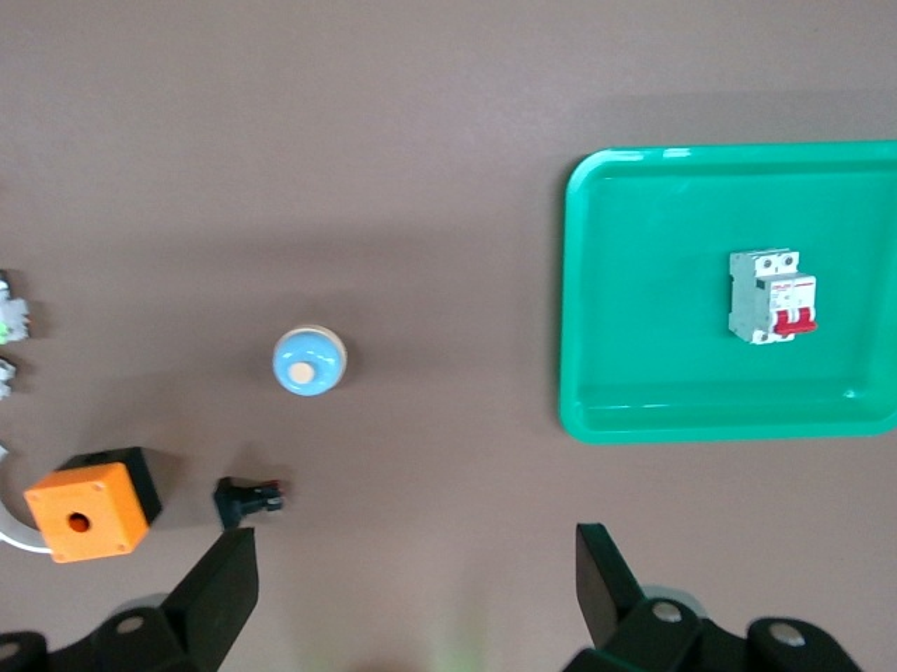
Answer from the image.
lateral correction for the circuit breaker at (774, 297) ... Right
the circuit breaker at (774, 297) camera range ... 43.2 centimetres
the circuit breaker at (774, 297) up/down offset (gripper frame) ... 6.1 centimetres up
